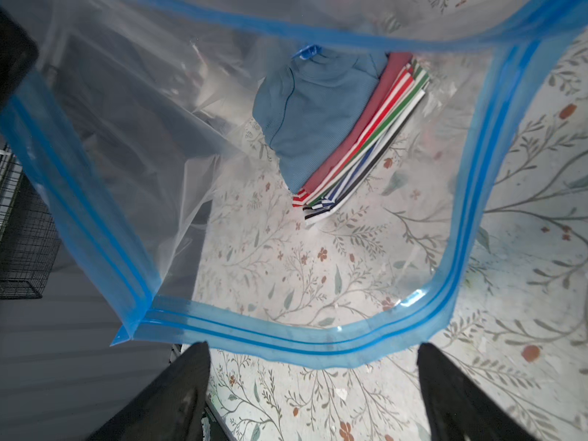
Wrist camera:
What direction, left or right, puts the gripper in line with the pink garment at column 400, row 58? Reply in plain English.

In this image, the pink garment at column 400, row 58 sits on the gripper's right.

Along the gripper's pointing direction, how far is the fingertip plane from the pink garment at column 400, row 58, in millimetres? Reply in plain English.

The forward distance from the fingertips along the gripper's axis to the pink garment at column 400, row 58 is 221 millimetres.

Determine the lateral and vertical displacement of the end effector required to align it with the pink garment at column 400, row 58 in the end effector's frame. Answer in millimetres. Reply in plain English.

The alignment correction needed for the pink garment at column 400, row 58 in the end effector's frame is 82 millimetres right and 109 millimetres up.

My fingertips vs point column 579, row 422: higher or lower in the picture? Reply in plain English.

In the picture, the fingertips appear higher than point column 579, row 422.

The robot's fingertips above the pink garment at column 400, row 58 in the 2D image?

No.

